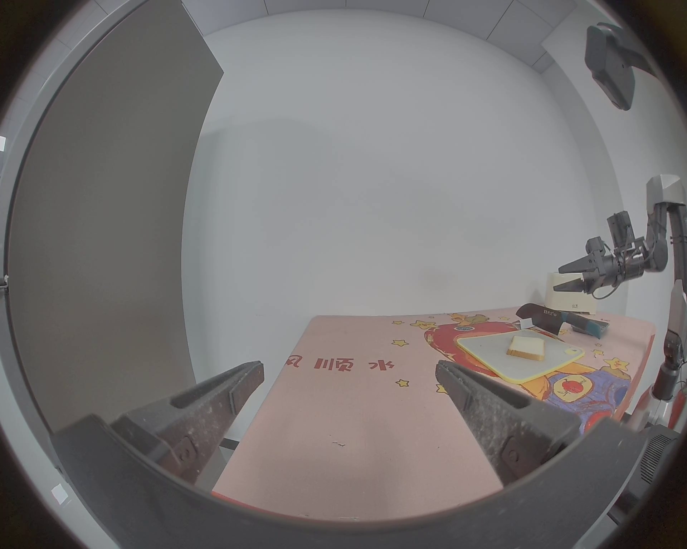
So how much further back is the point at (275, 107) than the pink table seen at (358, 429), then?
By about 17.7 in.

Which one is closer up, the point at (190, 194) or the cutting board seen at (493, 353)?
The cutting board seen at (493, 353), by the look of it.

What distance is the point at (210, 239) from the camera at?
Roughly 24.4 in.

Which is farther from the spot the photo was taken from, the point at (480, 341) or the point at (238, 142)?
It would be the point at (238, 142).

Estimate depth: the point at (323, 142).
Depth: 24.3 in.

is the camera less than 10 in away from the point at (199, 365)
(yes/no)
No

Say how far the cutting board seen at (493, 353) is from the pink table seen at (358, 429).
Close to 12.2 in.

